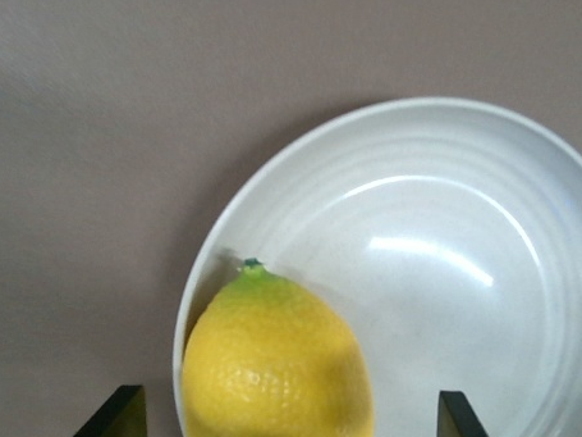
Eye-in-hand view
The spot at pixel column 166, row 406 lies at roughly 201 mm from the camera.
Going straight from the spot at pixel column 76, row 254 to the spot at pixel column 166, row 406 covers 70 mm.
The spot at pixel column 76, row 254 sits 191 mm from the camera.
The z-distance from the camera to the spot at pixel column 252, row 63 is 194 mm.
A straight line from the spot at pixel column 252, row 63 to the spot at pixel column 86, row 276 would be 103 mm long.
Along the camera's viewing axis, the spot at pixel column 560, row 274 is 207 mm out.
